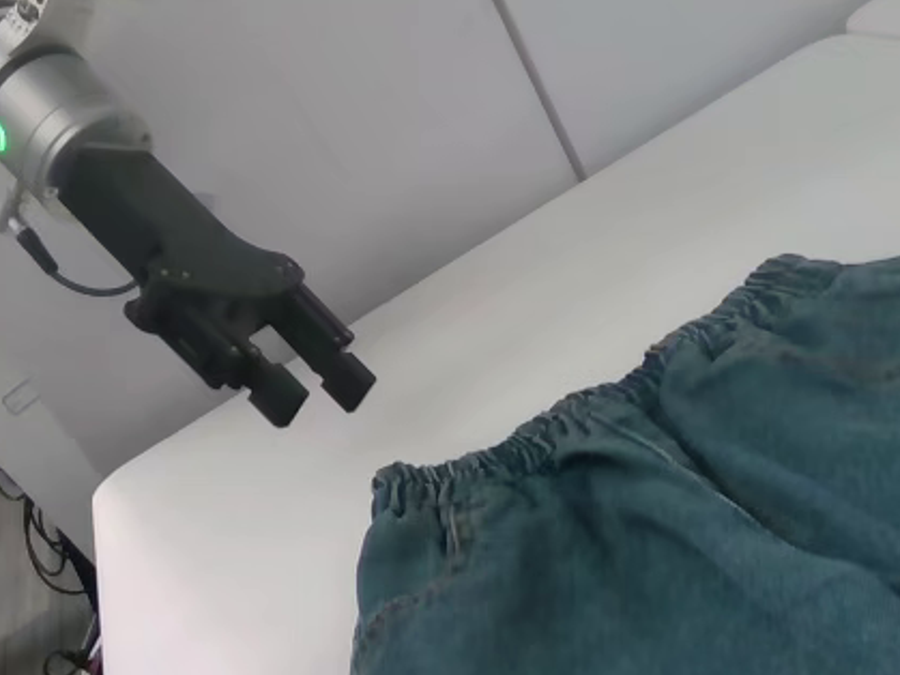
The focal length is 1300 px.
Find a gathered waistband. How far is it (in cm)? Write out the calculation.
Location: (789, 276)
Edge pixels: (390, 509), (841, 264)
Apparent size = sqrt((841 - 390)**2 + (509 - 264)**2) = 513 px
Real size ~ 23.5 cm
Distance = focal length * real size / apparent size = 1300 * 23.5 / 513 = 59.6 cm
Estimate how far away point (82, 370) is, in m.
0.883
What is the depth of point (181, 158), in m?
0.828
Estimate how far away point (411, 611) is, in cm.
53.9
